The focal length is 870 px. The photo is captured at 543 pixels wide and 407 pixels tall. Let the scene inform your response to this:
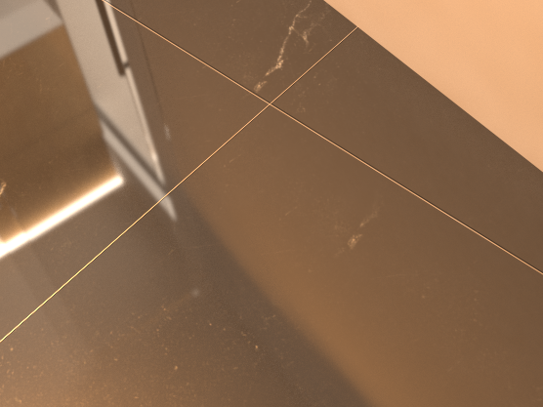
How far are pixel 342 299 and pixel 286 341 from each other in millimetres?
147

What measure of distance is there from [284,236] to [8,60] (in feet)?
3.12

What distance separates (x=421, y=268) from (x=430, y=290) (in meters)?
0.05

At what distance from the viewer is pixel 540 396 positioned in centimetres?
163

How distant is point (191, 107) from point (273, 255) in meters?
0.48

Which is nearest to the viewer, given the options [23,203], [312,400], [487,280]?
[312,400]

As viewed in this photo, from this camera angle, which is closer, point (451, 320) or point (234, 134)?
point (451, 320)

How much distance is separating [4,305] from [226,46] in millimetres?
874

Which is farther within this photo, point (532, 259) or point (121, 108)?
point (121, 108)

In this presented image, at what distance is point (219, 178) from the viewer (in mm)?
1994

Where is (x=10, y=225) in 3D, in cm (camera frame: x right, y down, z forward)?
(-60, 5, 196)

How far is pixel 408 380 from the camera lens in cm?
167

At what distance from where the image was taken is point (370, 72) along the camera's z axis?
2148mm

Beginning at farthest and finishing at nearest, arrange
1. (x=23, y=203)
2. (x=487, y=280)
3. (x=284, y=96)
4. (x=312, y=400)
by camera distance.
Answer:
(x=284, y=96), (x=23, y=203), (x=487, y=280), (x=312, y=400)

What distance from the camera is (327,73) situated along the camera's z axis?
2.16m

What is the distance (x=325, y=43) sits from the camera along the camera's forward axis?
222 centimetres

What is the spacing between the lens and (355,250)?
72.9 inches

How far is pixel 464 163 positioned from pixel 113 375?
90cm

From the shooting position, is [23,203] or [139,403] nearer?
[139,403]

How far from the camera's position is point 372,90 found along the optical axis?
211 centimetres

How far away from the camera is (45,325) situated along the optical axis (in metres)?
1.81

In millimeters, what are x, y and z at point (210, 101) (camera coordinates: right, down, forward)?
(-151, -251, 2136)

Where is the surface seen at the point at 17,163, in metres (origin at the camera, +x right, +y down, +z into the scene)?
(-0.62, -0.10, 2.07)
